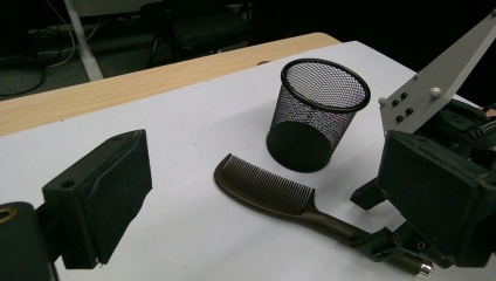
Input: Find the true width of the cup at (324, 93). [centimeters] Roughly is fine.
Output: About 7cm.
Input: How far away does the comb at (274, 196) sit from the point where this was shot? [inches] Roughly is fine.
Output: About 10in.
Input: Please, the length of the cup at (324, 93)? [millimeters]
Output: About 125mm.
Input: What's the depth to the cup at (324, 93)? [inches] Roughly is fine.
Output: About 12in.
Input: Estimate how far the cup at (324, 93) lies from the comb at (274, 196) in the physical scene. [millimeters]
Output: About 135mm.
